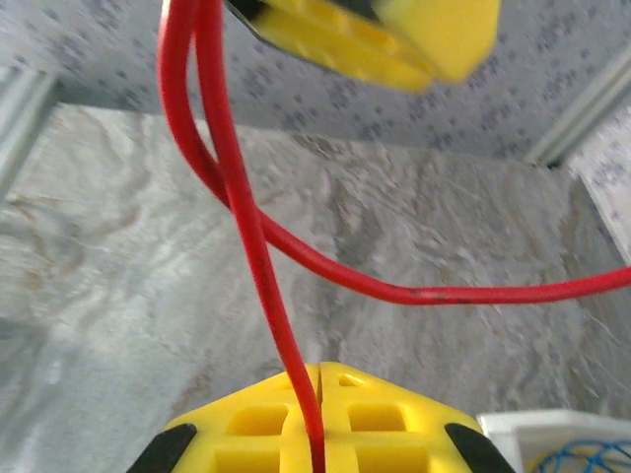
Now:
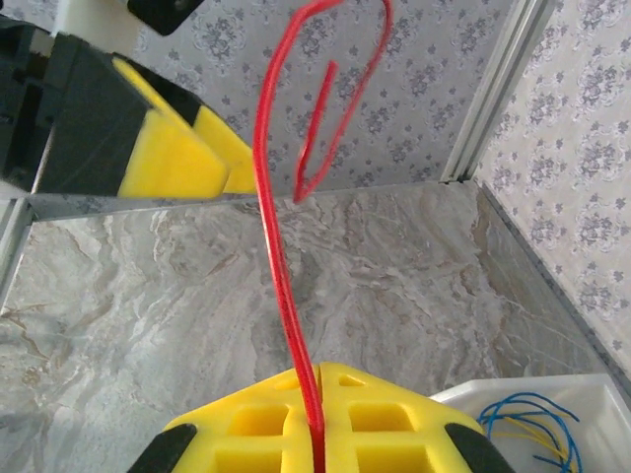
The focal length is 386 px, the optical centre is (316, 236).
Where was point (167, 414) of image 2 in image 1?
[180, 360]
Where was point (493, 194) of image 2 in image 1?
[588, 190]
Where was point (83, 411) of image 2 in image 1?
[85, 334]
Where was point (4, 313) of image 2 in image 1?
[13, 200]
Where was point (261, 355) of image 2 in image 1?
[300, 315]
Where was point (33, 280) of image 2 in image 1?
[51, 169]
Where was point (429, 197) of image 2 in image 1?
[515, 177]
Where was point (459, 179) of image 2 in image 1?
[549, 165]
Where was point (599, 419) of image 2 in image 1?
out of view
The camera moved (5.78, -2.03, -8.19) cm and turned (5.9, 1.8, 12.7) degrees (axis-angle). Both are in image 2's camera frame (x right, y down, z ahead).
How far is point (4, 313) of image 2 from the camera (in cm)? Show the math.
Same point in image 1: (13, 200)
Lens distortion: small
With the camera's turn undone = (13, 200) rotated by (-5.9, -1.8, -12.7) degrees = (-5, 310)
Shift in x = -5 - 4 = -9 px, too small to triangulate
Depth ≈ 45.2 cm
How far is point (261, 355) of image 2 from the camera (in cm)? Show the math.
Same point in image 1: (300, 315)
Lens distortion: small
With the camera's turn undone = (300, 315) rotated by (-5.9, -1.8, -12.7) degrees = (310, 360)
Shift in x = 310 - 261 = 49 px
Pixels from centre = 310 - 316 = -6 px
Depth = (focal length × move right - pixels from centre × move ahead) / shift = (386 × 5.78 - (-6) × (-8.19)) / 49 = (2231.08 - 49.14) / 49 = 2181.94 / 49 = 44.5 cm
